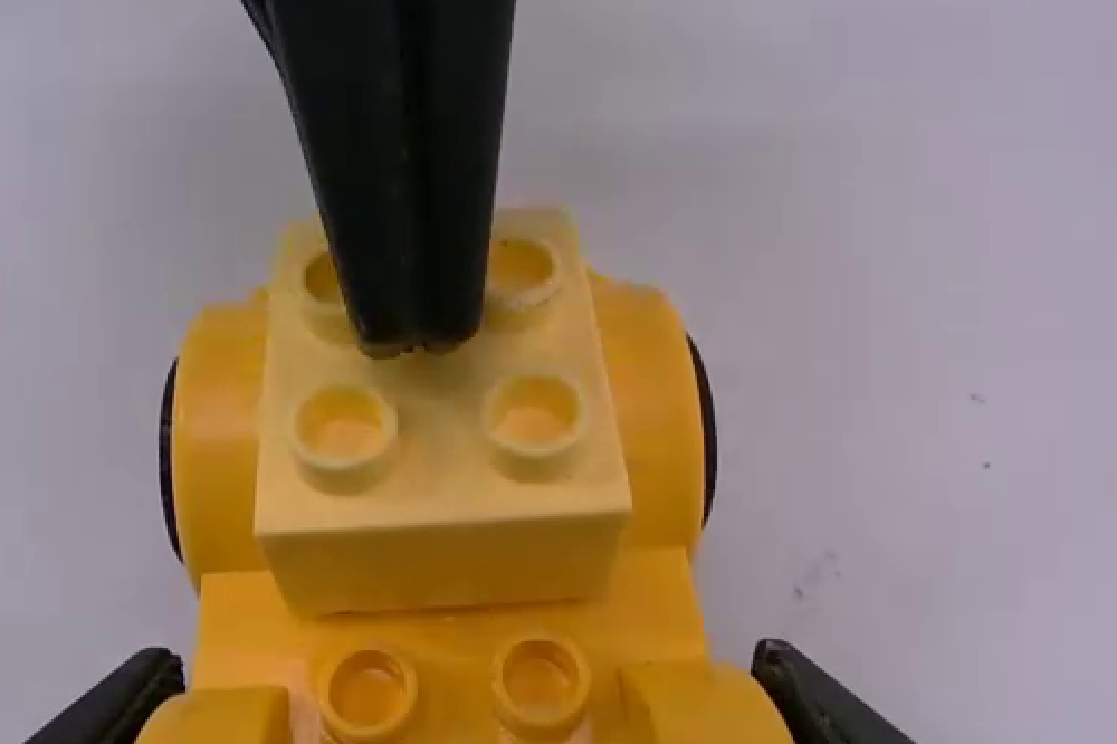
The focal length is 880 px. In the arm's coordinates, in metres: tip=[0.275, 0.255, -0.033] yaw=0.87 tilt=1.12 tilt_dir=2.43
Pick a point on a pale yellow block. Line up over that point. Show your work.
Pale yellow block: at (443, 474)
Going straight down, the gripper lands at: (462, 695)
Gap right in the picture ≈ -0.002 m
Gap up in the picture ≈ 0.007 m
Picture right, in the arm's axes = (cos(yaw), sin(yaw)) = (cos(0.87), sin(0.87)) = (0.645, 0.764)
Picture up, in the arm's axes = (-sin(yaw), cos(yaw)) = (-0.764, 0.645)
Move = gap right × picture right + gap up × picture up = -0.002 × (0.645, 0.764) + 0.007 × (-0.764, 0.645) = (-0.007, 0.003) m
Target = tip + move = (0.275, 0.255) + (-0.007, 0.003) = (0.268, 0.258) m
Length of the move = √((-0.007)² + 0.003²) = 0.008 m
Lined up before moving (within 0.02 m)? 0.008 < 0.02, so yes
